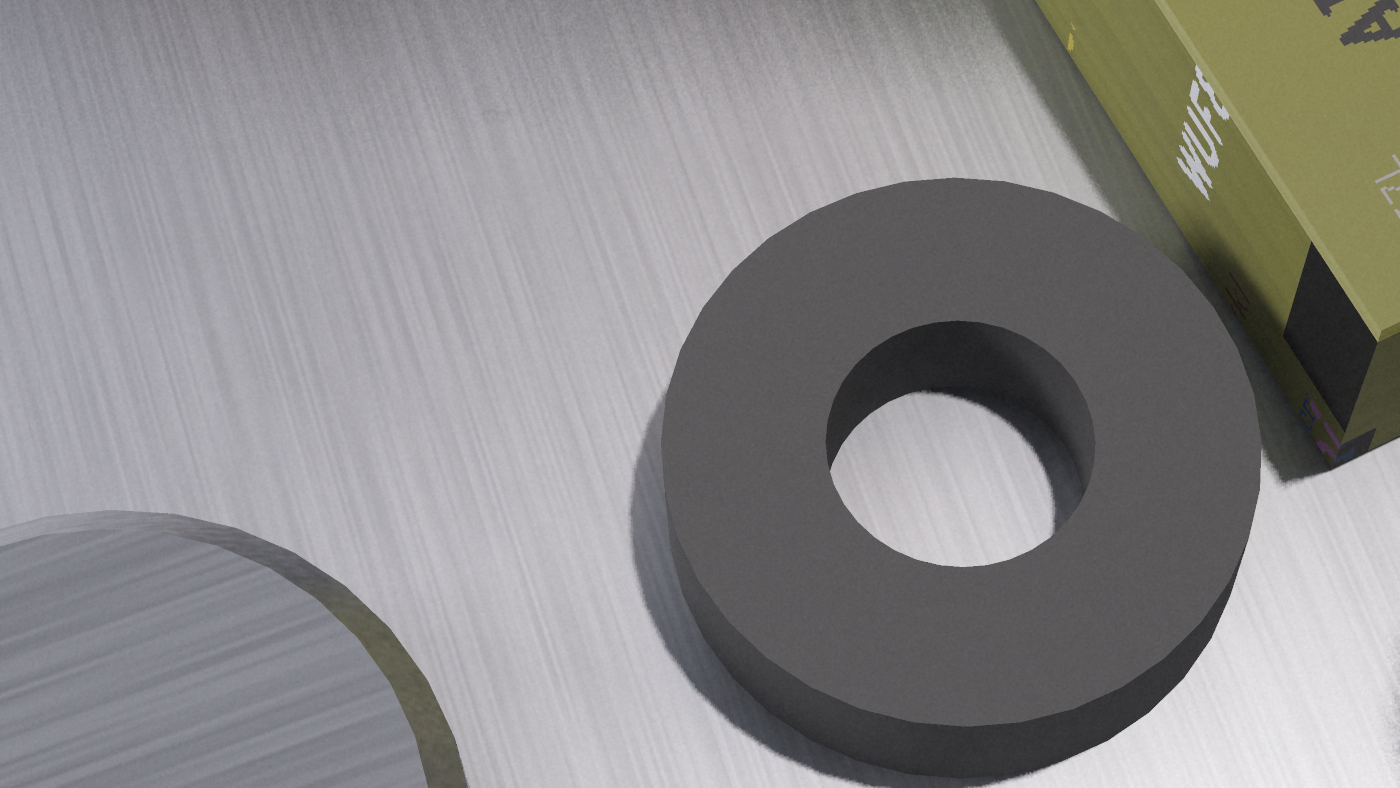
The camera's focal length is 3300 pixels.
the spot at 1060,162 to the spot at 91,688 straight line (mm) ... 145
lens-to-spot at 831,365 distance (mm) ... 396
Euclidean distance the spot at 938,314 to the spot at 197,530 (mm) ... 93
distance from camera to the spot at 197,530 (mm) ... 374
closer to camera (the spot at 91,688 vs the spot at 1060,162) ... spot at 91,688
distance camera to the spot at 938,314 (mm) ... 399
